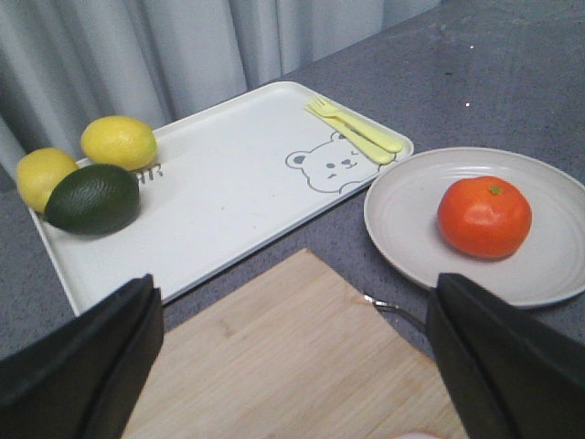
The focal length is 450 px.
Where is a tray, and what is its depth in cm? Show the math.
Position in the image: (242, 174)
Edge pixels: (58, 276), (322, 122)
Size in the image = √((322 − 58)² + (276 − 122)²) = 306 px
Physical size ≈ 34.0 cm
Distance from the camera = focal length × physical size ÷ size in the image = 450 × 34.0 ÷ 306 = 50.0 cm
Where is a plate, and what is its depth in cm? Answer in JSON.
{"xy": [543, 273], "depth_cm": 36.7}
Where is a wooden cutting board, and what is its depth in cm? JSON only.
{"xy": [291, 357], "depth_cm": 31.3}
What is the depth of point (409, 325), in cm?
34.0
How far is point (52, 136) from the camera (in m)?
0.54
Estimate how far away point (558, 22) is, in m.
0.76
